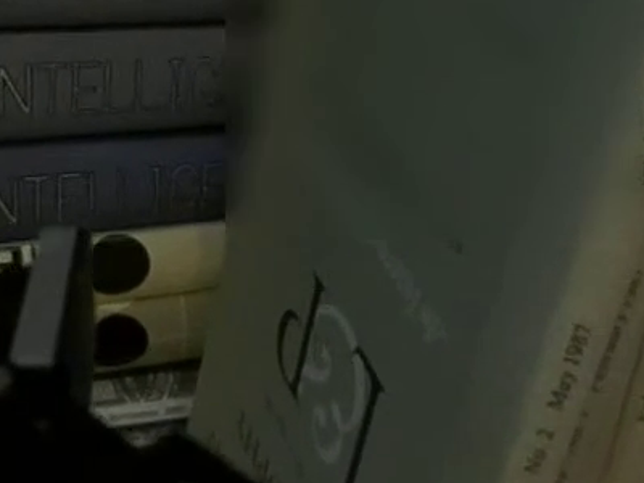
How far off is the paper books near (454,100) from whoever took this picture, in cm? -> 24.1
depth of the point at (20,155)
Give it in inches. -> 13.9
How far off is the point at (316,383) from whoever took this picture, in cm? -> 30.6
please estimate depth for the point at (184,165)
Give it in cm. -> 37.9
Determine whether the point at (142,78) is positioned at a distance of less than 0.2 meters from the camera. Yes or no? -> no
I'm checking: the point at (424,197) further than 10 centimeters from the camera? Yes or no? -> yes
